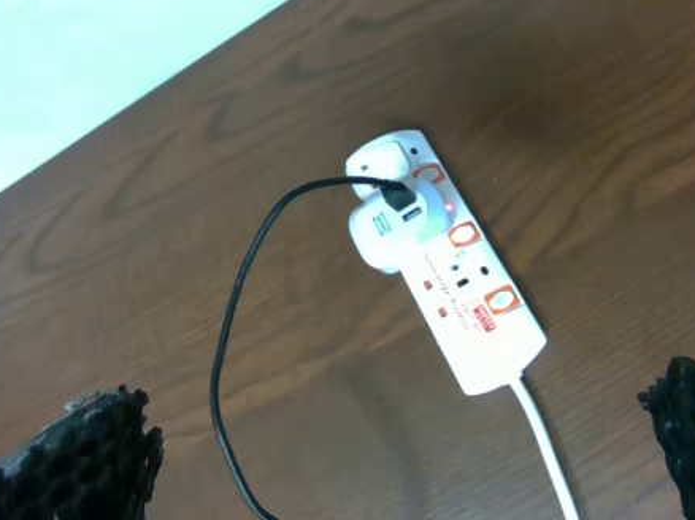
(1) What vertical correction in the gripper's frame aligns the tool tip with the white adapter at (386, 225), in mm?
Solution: Go 71mm down.
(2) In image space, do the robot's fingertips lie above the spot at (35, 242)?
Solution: Nope.
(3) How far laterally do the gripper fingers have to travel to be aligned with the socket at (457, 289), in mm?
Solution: About 52mm to the right.
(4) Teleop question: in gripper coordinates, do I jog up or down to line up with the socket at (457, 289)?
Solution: It's down in the gripper's frame.
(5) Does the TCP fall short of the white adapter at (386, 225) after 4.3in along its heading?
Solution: yep
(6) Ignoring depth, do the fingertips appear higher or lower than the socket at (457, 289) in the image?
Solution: In the image, the fingertips appear lower than the socket at (457, 289).
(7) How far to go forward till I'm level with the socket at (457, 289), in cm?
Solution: 23.9cm from the fingertips.
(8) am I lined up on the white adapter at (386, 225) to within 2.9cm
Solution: nope
